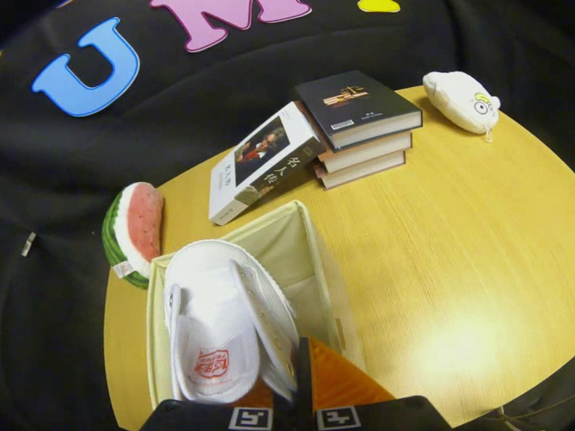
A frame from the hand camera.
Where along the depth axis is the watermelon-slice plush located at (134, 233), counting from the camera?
47.2 cm
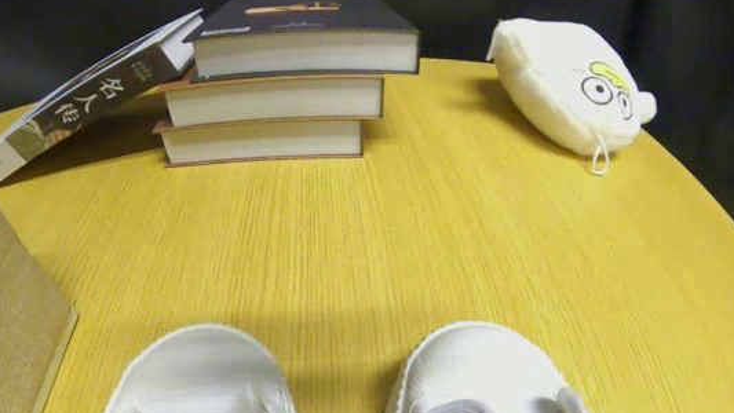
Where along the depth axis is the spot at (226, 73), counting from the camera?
32.2 cm
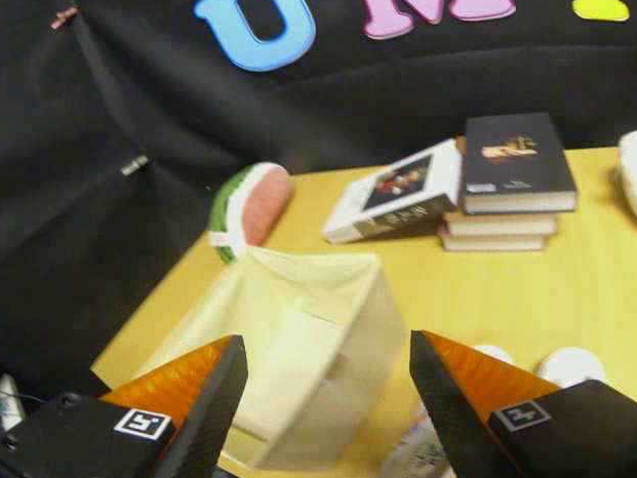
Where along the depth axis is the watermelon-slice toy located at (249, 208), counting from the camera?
70.3 cm
